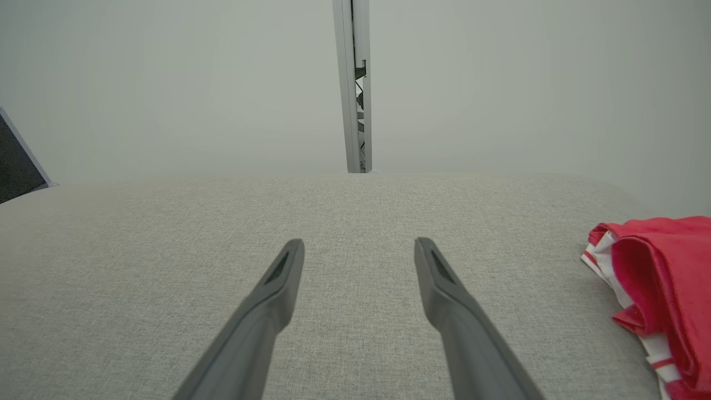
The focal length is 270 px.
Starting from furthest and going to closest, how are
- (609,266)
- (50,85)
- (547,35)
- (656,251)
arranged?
(50,85) > (547,35) > (609,266) > (656,251)

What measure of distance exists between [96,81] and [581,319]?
3.336 ft

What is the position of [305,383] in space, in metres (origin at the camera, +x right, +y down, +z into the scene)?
(-0.030, 0.098, 0.163)

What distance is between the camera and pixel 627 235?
7.00 inches

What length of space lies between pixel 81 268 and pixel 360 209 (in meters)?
0.294

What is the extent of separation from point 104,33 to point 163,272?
27.50 inches

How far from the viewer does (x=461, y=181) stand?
37.6cm

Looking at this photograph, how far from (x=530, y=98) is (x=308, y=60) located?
49.0cm

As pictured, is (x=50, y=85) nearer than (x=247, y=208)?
No

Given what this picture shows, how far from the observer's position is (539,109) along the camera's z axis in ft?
1.943

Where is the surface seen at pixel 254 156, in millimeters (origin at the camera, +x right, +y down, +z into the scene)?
(-268, -171, 729)

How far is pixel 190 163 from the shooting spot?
75.6 centimetres

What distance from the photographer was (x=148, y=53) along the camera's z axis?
610mm

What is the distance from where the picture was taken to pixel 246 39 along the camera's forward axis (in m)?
0.583

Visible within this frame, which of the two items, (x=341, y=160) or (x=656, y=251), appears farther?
(x=341, y=160)

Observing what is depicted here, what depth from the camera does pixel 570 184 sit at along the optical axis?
371mm

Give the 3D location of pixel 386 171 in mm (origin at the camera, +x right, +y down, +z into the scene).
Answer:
(84, -130, 724)

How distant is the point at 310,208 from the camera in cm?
33.0

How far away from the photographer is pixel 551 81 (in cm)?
56.1

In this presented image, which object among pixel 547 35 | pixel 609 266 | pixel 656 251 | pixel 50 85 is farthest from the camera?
pixel 50 85

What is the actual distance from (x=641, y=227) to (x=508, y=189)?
0.157 meters

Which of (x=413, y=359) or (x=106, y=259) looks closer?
(x=413, y=359)

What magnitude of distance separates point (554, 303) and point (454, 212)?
0.437 ft
